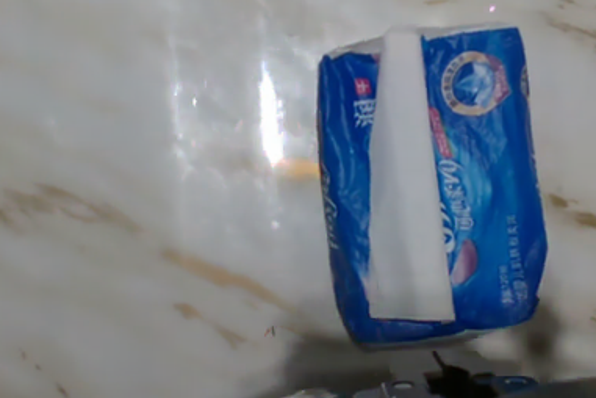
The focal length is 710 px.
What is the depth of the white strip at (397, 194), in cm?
33.5
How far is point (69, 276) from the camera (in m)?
0.37
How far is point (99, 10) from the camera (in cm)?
37.2
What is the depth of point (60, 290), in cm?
37.0
